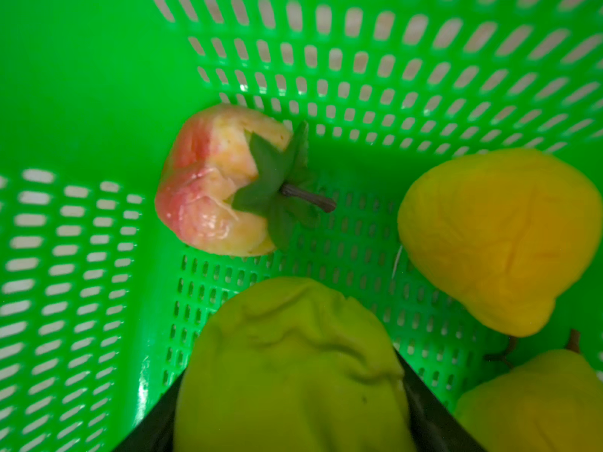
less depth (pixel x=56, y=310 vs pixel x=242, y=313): pixel x=242, y=313
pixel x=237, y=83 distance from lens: 3.5 inches
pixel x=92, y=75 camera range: 2.9 inches
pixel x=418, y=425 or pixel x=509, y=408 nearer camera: pixel x=418, y=425
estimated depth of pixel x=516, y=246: 2.7 inches
